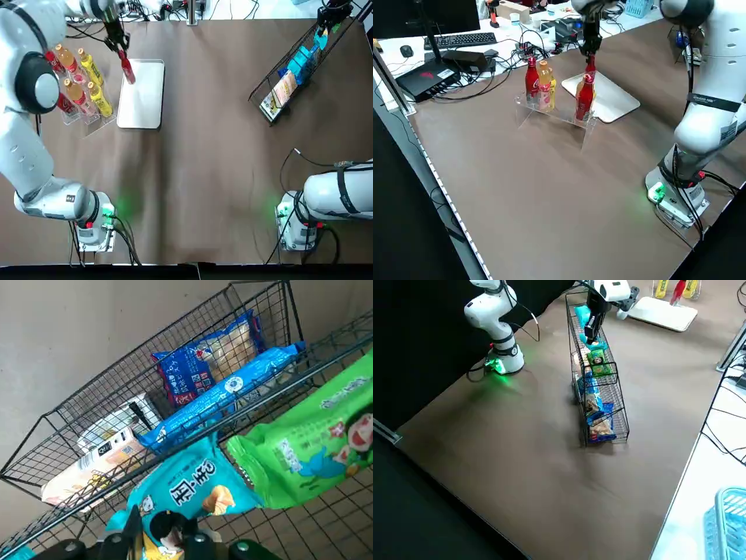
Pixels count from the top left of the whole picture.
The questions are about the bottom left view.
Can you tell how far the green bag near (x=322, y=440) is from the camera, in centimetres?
12.8 cm
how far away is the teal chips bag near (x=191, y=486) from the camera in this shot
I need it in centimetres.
13.2 cm
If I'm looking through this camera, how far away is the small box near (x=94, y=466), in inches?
12.7 in
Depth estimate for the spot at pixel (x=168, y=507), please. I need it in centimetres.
13.3 cm
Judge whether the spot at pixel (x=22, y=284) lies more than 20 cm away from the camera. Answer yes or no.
yes
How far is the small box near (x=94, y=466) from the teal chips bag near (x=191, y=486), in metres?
0.227 m
